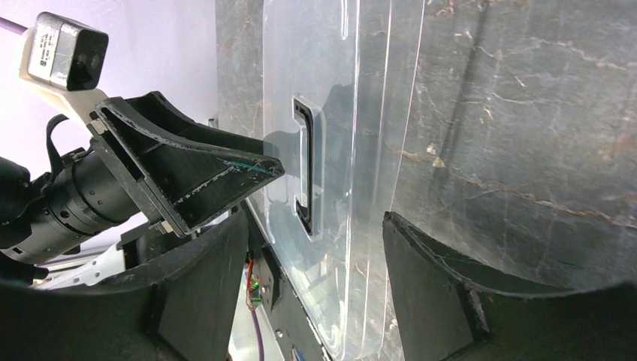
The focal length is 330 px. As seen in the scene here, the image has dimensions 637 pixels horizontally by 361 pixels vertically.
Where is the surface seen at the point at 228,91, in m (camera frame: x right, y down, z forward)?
(-0.129, -0.132, 0.476)

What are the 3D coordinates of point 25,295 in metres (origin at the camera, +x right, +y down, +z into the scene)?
(-0.036, 0.014, 0.040)

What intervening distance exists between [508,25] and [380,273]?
0.141m

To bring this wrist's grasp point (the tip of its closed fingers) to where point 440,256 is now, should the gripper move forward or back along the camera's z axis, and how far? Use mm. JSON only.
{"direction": "back", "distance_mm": 59}

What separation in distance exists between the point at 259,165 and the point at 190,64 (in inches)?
16.89

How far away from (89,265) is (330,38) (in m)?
0.375

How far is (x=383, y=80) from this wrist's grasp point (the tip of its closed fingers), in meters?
0.080

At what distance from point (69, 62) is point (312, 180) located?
0.180 meters

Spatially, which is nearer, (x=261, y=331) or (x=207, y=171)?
(x=207, y=171)

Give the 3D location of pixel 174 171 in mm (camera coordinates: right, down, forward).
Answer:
(-97, -7, 222)

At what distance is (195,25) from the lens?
0.542 meters

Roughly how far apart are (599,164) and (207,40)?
592 millimetres

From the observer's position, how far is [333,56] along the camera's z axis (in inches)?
8.19

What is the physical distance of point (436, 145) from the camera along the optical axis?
14.3 centimetres

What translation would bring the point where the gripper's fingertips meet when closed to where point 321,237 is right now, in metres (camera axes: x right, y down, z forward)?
(0.006, 0.028, 0.112)

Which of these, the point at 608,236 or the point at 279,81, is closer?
the point at 608,236

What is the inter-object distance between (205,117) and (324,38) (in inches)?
18.80

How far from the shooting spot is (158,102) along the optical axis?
0.875ft

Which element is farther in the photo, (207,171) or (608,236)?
(207,171)

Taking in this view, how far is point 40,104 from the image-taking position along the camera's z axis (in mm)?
512

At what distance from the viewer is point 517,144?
111 millimetres

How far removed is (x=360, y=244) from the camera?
0.689 feet

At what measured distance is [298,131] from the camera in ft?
0.894

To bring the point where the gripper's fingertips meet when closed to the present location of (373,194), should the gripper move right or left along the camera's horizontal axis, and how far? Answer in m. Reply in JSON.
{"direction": "right", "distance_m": 0.035}

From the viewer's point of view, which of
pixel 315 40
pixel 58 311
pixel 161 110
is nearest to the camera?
pixel 58 311

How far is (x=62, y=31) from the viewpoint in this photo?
0.199m

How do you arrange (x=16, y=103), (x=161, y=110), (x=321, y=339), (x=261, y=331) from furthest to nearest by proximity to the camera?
(x=16, y=103)
(x=261, y=331)
(x=321, y=339)
(x=161, y=110)
